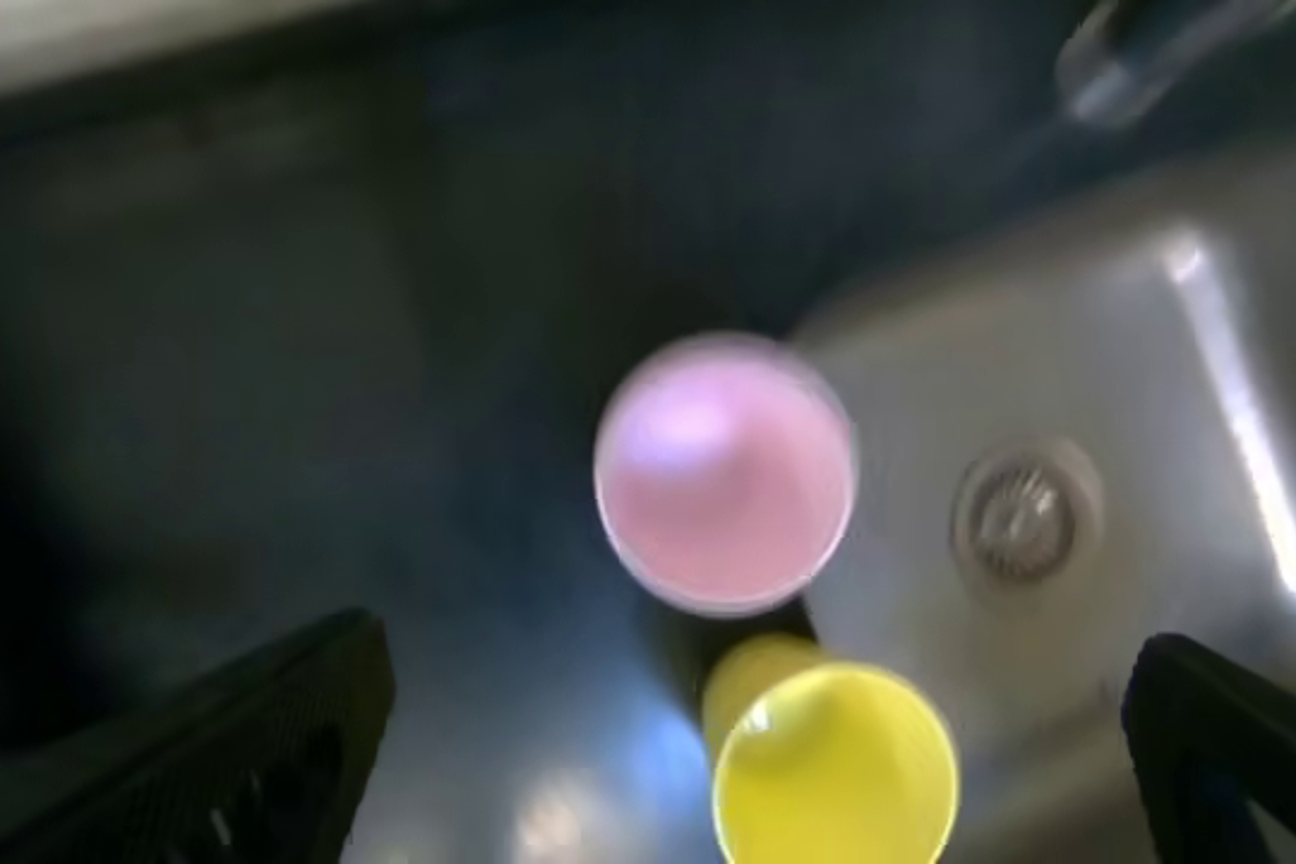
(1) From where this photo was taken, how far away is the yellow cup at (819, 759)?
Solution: 29 cm
